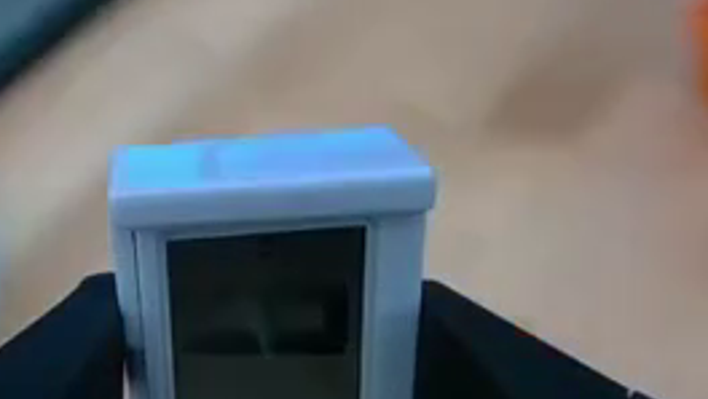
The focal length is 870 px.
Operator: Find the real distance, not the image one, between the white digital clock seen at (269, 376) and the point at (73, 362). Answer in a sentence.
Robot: They're about 2.8 cm apart.
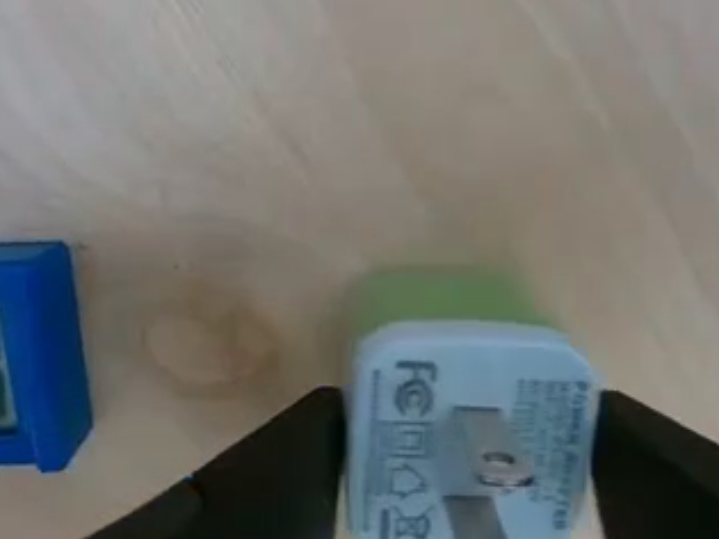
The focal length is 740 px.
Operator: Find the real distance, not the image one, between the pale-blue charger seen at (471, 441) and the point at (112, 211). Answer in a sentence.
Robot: They're about 6.8 cm apart.
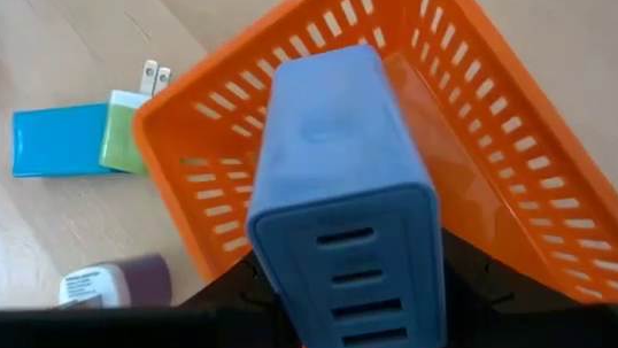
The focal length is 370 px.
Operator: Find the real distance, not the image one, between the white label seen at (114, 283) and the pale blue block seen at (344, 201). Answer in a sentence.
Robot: They're about 13.8 cm apart.
